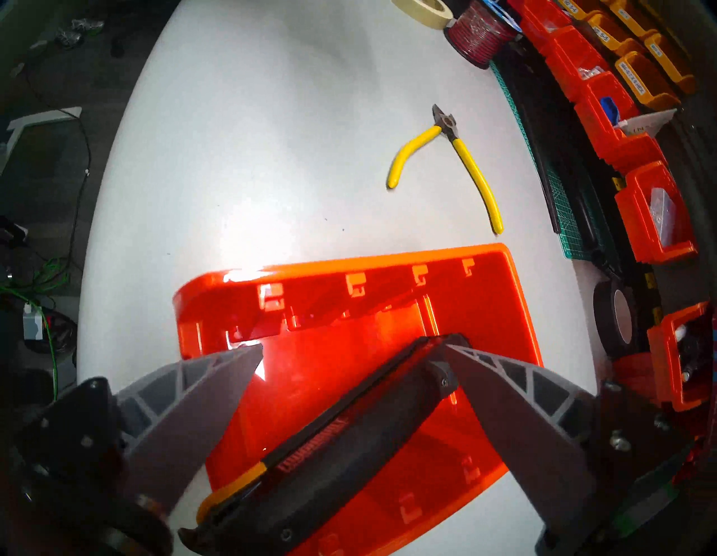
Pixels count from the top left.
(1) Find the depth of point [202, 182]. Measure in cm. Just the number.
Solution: 15.7
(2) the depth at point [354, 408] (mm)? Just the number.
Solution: 122
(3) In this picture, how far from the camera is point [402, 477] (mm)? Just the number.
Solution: 112
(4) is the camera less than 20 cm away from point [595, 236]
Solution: no
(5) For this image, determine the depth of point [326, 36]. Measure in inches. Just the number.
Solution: 9.8
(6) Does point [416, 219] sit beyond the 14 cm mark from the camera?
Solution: yes
